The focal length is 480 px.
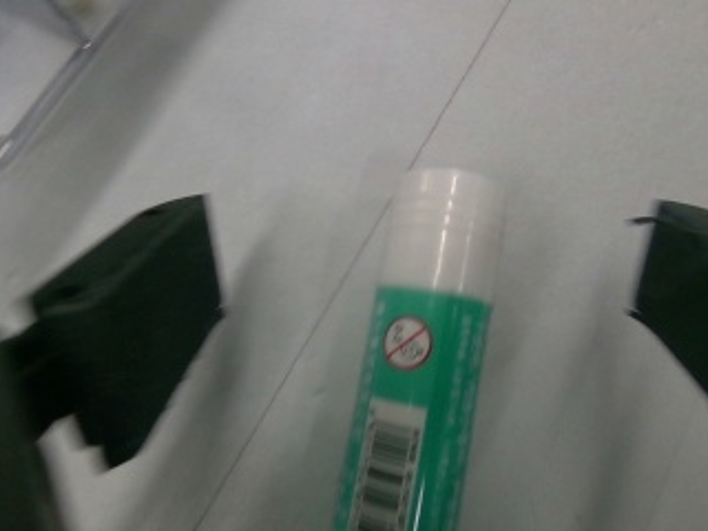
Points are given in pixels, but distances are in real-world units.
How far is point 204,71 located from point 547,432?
120 millimetres

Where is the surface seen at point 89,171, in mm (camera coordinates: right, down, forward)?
(-62, -22, 118)

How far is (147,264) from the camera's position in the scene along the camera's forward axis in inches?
2.81

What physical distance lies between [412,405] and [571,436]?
48 millimetres

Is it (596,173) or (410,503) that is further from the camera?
(596,173)

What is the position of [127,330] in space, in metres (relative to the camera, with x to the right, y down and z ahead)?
(-0.030, 0.009, 0.067)

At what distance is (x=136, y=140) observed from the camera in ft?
0.39

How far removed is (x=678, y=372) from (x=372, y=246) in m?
0.08

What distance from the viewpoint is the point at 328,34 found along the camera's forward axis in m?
0.12

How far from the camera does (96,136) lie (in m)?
0.12

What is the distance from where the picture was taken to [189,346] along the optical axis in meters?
0.08

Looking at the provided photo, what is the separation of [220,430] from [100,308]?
0.180ft

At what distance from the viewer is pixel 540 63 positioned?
0.12m

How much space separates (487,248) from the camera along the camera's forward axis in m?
0.09

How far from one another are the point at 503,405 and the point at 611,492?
0.104 feet

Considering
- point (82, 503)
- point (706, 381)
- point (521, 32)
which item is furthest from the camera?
point (521, 32)

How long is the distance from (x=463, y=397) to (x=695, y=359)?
39 millimetres

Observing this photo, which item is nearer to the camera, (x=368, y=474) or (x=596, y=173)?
(x=368, y=474)

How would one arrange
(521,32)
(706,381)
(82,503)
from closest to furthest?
(706,381)
(82,503)
(521,32)

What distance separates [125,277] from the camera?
0.219 feet

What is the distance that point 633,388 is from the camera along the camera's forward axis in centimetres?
10.9

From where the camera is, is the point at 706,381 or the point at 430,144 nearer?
the point at 706,381

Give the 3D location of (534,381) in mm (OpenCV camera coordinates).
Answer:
(43, 27, 109)
